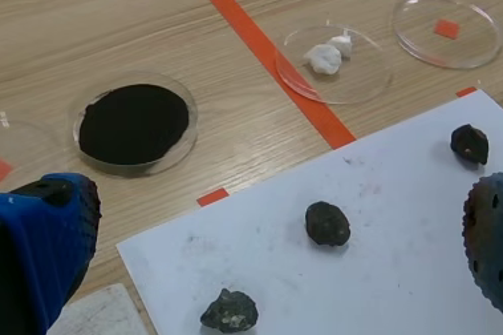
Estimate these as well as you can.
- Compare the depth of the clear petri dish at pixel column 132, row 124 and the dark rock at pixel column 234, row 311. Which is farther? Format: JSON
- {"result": "clear petri dish"}
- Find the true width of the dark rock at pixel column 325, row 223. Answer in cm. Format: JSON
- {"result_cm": 2.5}
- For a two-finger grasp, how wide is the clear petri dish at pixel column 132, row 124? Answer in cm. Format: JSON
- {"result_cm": 8.8}
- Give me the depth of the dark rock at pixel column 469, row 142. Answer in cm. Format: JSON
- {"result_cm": 34.8}
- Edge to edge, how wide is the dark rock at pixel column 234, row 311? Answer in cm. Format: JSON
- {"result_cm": 2.2}
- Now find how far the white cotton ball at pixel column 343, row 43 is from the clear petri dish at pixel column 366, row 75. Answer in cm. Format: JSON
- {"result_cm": 3.1}
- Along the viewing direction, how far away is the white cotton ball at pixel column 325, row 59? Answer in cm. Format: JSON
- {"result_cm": 39.4}
